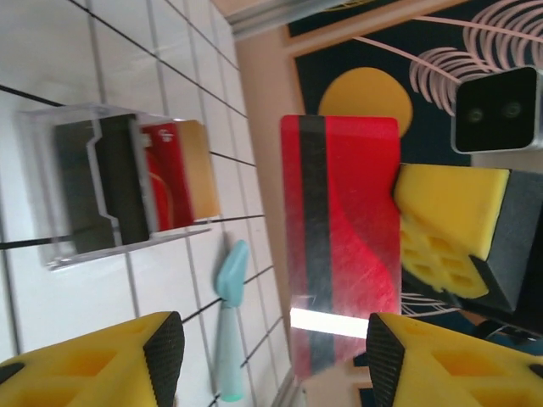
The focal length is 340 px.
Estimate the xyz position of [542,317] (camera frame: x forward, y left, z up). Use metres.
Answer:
(0.137, -0.112, -0.046)

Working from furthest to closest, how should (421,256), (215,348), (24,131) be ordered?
(215,348), (24,131), (421,256)

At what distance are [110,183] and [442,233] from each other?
20.0 cm

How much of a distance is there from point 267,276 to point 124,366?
568 millimetres

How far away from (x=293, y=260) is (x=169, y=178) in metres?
0.179

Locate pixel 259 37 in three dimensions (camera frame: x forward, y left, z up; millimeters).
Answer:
(740, 24, 372)

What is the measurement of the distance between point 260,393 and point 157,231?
0.367 m

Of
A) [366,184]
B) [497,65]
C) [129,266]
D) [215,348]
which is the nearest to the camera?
[366,184]

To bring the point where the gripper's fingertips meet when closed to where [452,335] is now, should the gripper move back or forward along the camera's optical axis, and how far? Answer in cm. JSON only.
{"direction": "back", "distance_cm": 1.9}

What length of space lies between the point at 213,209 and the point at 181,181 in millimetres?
39

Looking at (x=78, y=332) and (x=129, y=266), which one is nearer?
(x=78, y=332)

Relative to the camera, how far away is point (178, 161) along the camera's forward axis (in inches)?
10.67

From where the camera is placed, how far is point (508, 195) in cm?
12.3

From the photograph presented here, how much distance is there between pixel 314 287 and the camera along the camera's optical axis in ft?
0.378

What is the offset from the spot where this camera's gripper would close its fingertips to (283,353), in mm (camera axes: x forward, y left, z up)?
(536, -25, -244)

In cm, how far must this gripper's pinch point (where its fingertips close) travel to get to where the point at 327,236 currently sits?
3.7

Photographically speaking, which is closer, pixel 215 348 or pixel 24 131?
pixel 24 131

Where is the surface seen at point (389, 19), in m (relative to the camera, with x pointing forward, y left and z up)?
(0.666, -0.238, 0.373)

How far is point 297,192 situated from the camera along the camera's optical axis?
0.112 metres

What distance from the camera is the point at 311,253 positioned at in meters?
0.115

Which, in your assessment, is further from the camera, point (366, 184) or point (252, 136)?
point (252, 136)

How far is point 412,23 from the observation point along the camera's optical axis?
653 mm

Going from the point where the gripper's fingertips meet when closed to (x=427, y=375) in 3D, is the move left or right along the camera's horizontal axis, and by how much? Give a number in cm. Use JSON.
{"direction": "right", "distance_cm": 2.7}

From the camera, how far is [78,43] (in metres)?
0.279

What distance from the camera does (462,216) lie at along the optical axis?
4.70 inches

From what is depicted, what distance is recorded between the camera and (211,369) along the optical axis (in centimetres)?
38.0

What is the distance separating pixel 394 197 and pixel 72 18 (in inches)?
11.92
